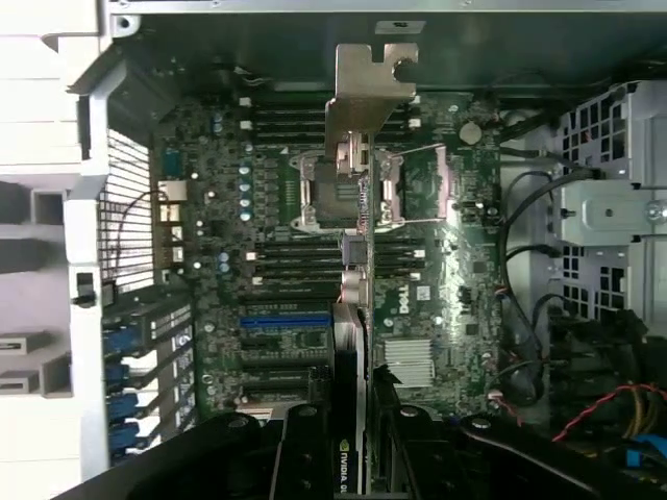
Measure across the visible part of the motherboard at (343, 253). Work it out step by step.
Real size ≈ 28.9 cm
Edges: (174, 256), (495, 252)
Size in pixels = √((495 − 174)² + (256 − 252)²) = 321 px
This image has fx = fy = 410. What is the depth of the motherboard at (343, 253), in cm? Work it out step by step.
Depth = focal length × real size ÷ size in pixels = 410 × 28.9 ÷ 321 = 36.9 cm
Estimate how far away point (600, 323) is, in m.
0.332
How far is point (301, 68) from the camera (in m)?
0.324
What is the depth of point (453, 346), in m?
0.381
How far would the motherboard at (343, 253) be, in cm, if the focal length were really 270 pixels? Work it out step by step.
Depth = focal length × real size ÷ size in pixels = 270 × 28.9 ÷ 321 = 24.3 cm
